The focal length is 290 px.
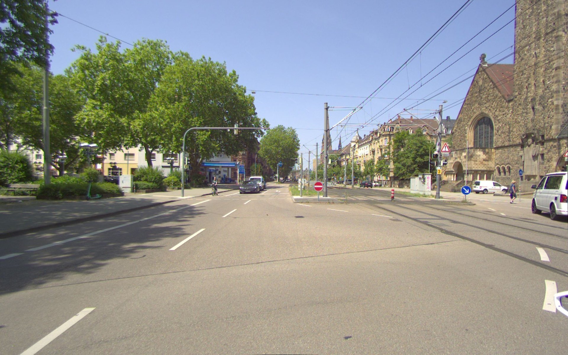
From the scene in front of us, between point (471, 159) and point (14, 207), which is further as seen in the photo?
point (471, 159)

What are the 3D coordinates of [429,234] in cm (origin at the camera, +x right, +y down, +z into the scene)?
(390, 143, 791)

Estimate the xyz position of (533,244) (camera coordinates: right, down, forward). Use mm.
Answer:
(5847, 1472, 6886)

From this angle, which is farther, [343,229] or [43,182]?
[43,182]

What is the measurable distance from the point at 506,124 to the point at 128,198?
49.6 m

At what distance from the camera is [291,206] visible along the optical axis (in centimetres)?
1573

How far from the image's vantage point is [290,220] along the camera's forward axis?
1047 cm

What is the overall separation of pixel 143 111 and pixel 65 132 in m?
12.1

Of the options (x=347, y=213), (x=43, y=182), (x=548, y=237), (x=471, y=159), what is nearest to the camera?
(x=548, y=237)

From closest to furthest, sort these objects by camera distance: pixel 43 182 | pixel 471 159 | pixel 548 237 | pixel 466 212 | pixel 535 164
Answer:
1. pixel 548 237
2. pixel 466 212
3. pixel 43 182
4. pixel 535 164
5. pixel 471 159

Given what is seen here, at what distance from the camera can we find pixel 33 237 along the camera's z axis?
7.68 metres

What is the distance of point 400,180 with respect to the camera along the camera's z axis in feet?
214

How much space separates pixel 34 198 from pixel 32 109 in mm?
33542

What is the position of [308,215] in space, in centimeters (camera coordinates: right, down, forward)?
(90, 140, 1187)

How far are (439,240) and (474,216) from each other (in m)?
5.97

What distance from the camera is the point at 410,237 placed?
7538 millimetres

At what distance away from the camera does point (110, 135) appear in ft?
139

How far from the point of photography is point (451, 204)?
1685 cm

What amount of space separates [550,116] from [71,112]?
67.5 m

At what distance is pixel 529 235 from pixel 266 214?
8502mm

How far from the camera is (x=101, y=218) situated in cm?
1124

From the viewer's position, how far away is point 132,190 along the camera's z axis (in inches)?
964

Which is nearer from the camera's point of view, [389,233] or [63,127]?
[389,233]
